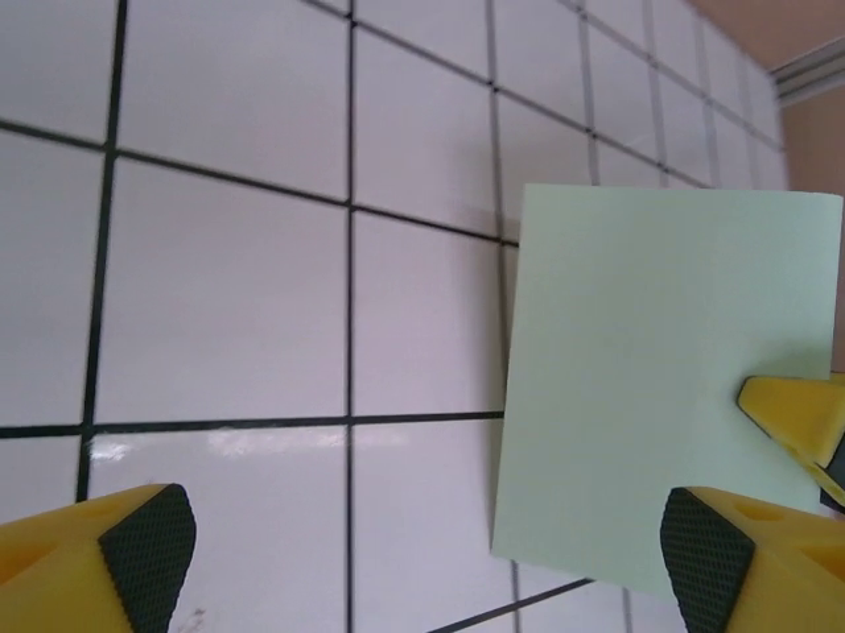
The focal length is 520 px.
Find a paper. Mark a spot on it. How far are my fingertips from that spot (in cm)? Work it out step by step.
Where the fingertips would meet: at (427, 509), depth ≈ 9.4 cm
Paper: at (658, 297), depth ≈ 24.1 cm
Forward = object depth - fingertip depth = 24.1 - 9.4 = 14.7 cm
Right of the fingertips ≈ 10.9 cm
Down from the fingertips ≈ -4.4 cm
Straight-line distance = √(forward² + right² + down²) = √(14.7² + 10.9² + (-4.4)²) = 18.8 cm
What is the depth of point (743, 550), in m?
0.071
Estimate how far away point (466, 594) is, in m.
0.256
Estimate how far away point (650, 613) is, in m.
0.343
